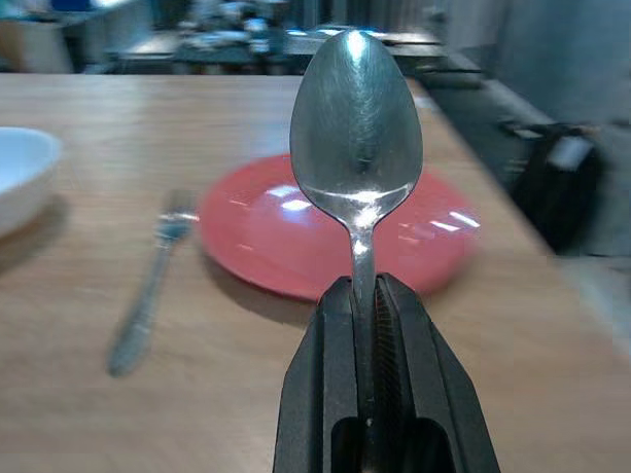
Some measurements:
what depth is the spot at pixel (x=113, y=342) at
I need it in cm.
21.9 centimetres
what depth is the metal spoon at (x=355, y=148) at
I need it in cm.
12.9 centimetres
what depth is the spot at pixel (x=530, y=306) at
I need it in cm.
24.2 centimetres
